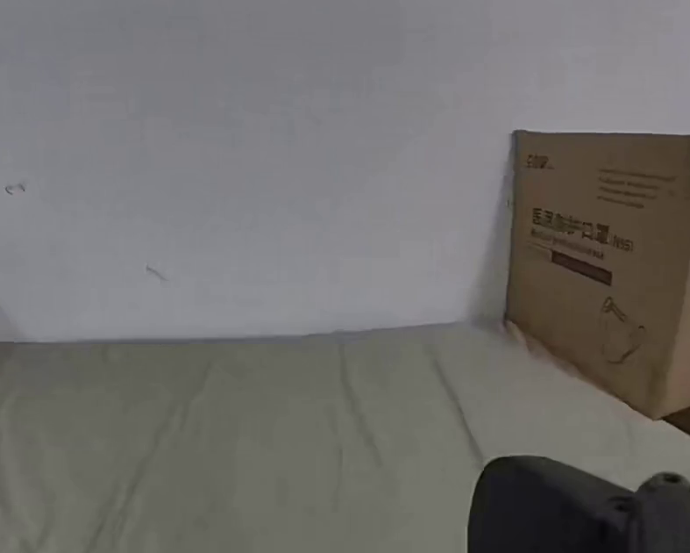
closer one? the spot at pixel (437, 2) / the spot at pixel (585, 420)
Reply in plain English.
The spot at pixel (585, 420), I think.
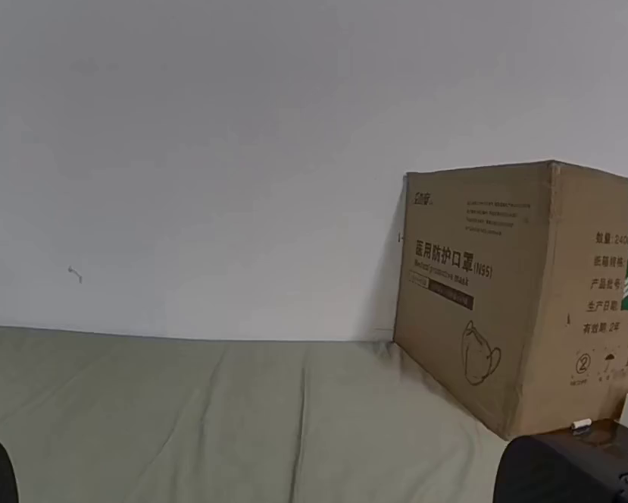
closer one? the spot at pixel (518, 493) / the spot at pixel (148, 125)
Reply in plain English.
The spot at pixel (518, 493), I think.
